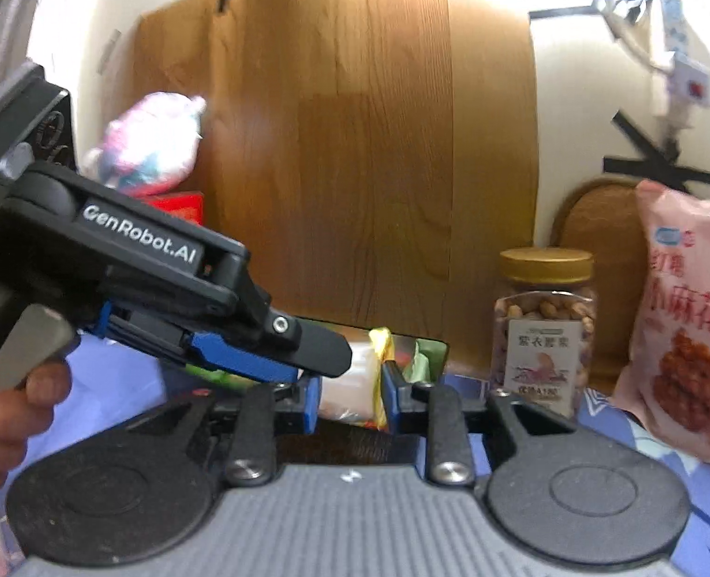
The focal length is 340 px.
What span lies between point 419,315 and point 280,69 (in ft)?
1.11

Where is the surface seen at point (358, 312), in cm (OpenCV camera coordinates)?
(0.5, 2.9, 42.7)

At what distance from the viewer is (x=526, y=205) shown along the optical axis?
316 millimetres

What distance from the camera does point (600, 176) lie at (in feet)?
0.92

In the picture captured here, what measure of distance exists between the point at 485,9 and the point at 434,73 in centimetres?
9.9

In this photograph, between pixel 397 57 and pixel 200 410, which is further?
pixel 397 57

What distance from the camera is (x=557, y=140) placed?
0.28 metres

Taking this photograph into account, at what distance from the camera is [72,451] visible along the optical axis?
0.154 ft

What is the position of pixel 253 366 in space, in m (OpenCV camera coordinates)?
(-0.049, 0.038, 0.161)

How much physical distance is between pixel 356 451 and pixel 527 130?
12.53 inches

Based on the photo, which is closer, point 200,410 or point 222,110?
point 200,410

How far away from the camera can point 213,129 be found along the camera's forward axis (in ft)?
1.38

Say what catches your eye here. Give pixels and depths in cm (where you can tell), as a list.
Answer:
- red box [180,208]
- pink-and-white plush toy [152,140]: 33.5 cm
- nut jar [545,332]: 24.8 cm
- wide wooden panel [372,150]: 35.2 cm
- rounded wooden board [597,229]: 28.5 cm
- pale wall [573,103]: 26.5 cm

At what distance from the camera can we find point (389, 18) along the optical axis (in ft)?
0.95

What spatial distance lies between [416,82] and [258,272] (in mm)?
312

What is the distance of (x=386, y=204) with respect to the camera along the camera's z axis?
0.37m

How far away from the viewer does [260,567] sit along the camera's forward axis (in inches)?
1.36

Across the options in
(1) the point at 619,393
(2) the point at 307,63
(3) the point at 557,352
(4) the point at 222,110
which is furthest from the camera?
(4) the point at 222,110
